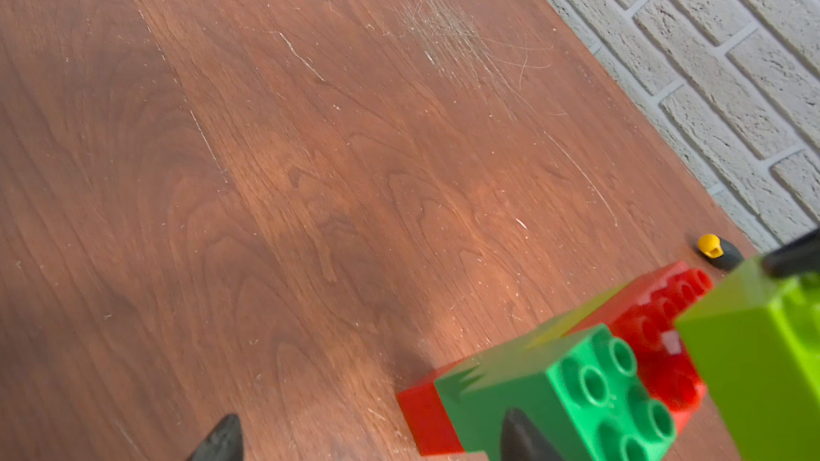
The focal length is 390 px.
Work out whether, in its camera frame, the gripper shifts up or down to point straight at the green lego brick at pixel <800, 363>.
Answer: up
How far do the fingertips need to slide left or right to match up with the green lego brick at pixel <800, 363> (mm)? Use signs: + is left.
Answer: -94
